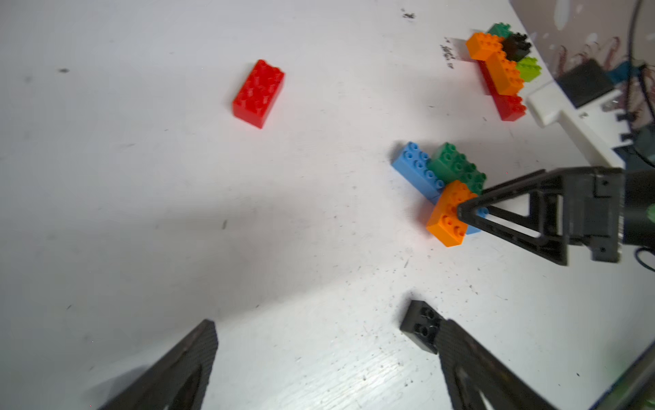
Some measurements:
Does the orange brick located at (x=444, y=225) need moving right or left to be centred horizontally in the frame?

left

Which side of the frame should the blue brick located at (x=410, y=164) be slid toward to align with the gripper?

left

